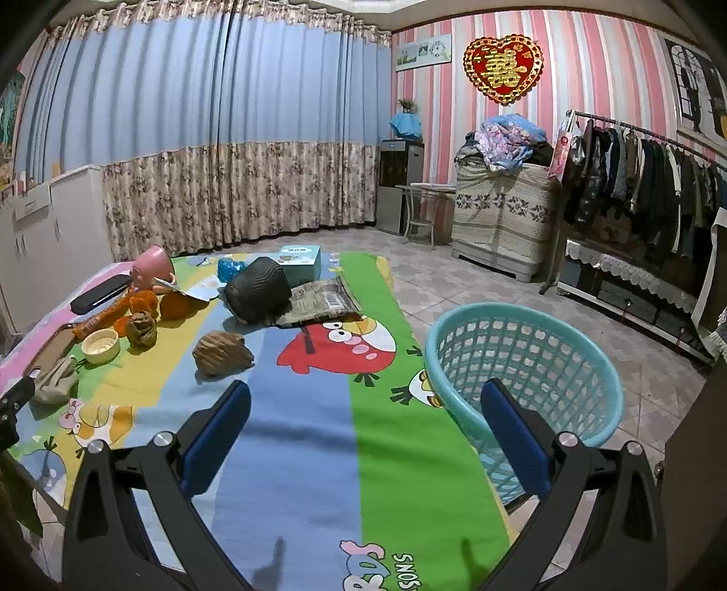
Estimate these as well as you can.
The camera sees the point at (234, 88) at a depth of 1.73 m.
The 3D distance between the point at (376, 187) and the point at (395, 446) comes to 3.17 m.
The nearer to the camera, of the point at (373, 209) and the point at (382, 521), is the point at (382, 521).
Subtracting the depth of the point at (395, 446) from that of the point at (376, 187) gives 2.86 m.
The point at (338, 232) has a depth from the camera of 2.91 m.
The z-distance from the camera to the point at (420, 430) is 0.20 m.
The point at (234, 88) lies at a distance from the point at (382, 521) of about 2.78 m.
